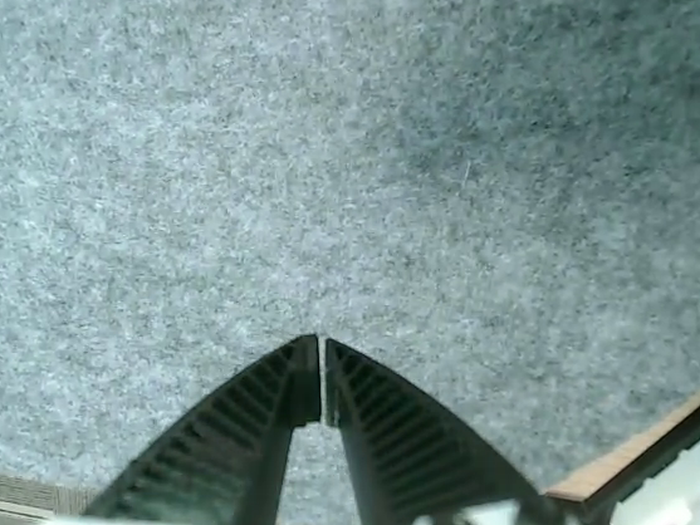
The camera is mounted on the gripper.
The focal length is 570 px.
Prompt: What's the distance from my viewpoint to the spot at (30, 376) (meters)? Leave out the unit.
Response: 0.217

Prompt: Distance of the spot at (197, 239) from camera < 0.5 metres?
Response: Yes.

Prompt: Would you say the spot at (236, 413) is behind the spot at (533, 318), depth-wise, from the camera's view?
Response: No.

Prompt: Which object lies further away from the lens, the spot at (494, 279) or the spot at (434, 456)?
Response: spot at (494, 279)

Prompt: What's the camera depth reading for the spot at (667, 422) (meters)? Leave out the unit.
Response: 0.189

